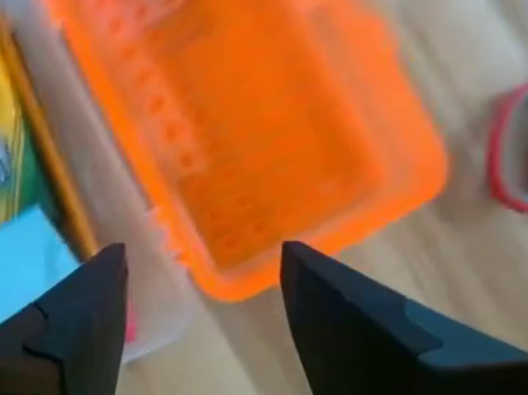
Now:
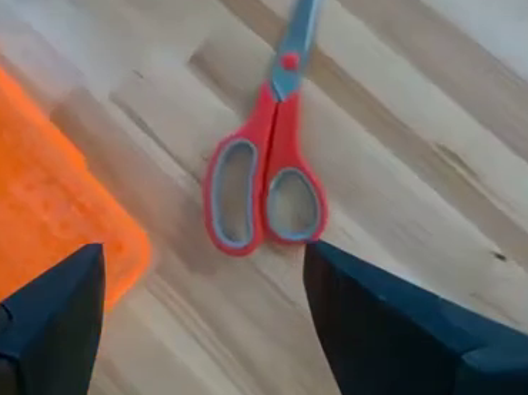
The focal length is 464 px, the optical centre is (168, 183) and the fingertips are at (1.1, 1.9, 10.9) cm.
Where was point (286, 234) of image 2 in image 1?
out of view
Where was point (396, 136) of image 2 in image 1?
out of view
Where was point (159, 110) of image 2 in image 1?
[448, 37]
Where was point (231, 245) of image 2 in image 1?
[516, 198]
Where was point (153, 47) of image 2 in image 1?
out of view
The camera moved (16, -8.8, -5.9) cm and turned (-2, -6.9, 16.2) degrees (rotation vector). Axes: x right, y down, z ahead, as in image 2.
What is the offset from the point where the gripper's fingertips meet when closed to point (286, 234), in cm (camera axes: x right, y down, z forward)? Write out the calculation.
Same point in image 1: out of view, so can't triangulate
Estimated depth ≈ 27.3 cm
Right of the camera = (x - centre x) × depth / focal length = (286 - 168) × 27.3 / 464 = 6.9 cm
Down from the camera = (y - centre y) × depth / focal length = (234 - 183) × 27.3 / 464 = 3.0 cm
Offset = (right, down, depth) - fingertips = (6.9, 3.0, 27.3) - (1.1, 1.9, 10.9) = (5.8, 1.1, 16.4) cm
If I closed now, would that point be between the fingertips? no
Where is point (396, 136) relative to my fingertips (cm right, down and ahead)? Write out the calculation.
Same point in image 1: out of view, so can't triangulate
Estimated depth ≈ 26.7 cm
Right of the camera = (x - centre x) × depth / focal length = (396 - 168) × 26.7 / 464 = 13.1 cm
Down from the camera = (y - centre y) × depth / focal length = (136 - 183) × 26.7 / 464 = -2.7 cm
Offset = (right, down, depth) - fingertips = (13.1, -2.7, 26.7) - (1.1, 1.9, 10.9) = (12.0, -4.6, 15.8) cm
If I closed now, would that point be between the fingertips? no
